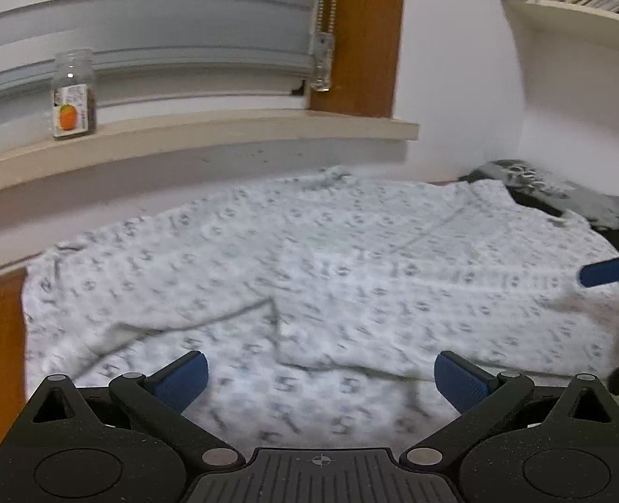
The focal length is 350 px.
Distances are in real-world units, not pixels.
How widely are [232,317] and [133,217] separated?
0.209 metres

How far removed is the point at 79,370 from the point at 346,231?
269 millimetres

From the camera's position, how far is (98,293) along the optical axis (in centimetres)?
22.0

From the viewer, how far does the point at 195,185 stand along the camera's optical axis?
38.2 cm

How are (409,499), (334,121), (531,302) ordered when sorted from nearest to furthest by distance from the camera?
(409,499) → (531,302) → (334,121)

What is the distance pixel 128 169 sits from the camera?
327 millimetres

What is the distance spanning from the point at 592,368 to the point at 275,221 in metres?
0.314

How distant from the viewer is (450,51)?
53.6 centimetres

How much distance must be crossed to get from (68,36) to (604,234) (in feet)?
2.769

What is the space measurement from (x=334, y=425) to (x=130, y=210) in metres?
0.309

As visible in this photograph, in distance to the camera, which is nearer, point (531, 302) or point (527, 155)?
point (531, 302)

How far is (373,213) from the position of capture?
1.320 feet

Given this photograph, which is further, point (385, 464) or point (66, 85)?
point (66, 85)

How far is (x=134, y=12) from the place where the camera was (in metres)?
0.302

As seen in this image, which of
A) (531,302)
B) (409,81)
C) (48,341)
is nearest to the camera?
(48,341)

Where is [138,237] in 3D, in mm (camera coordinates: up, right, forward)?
(13, -150, 282)

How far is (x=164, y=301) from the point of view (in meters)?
0.222

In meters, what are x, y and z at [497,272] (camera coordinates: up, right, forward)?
(-0.018, 0.181, 0.306)

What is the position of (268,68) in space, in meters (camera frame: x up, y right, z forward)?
(0.259, -0.059, 0.446)

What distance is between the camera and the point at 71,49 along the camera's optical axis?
27.6cm

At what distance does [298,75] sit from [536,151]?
731 mm

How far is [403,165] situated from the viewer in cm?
58.2

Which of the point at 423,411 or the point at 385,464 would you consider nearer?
the point at 385,464
